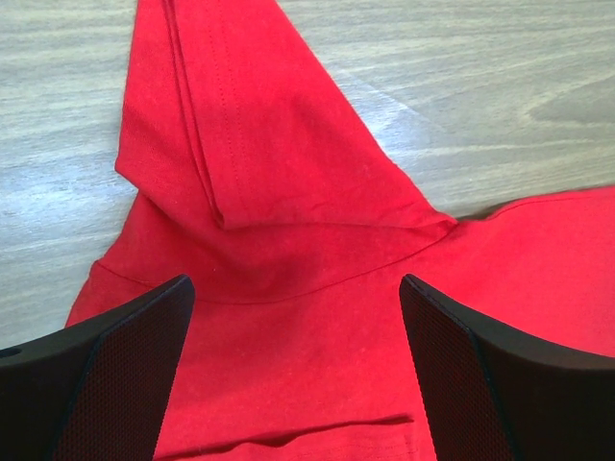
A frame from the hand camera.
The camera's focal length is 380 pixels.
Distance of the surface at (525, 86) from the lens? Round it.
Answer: 9 inches.
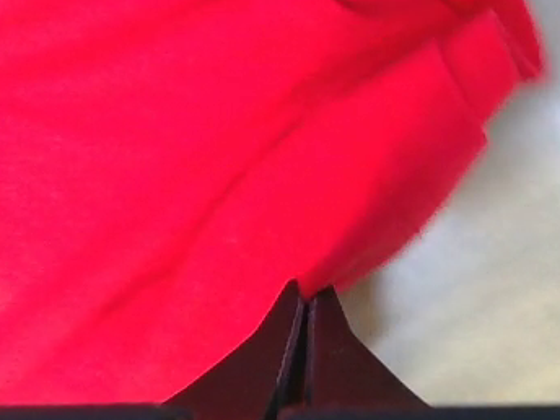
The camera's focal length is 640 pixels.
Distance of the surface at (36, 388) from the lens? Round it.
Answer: 9 inches.
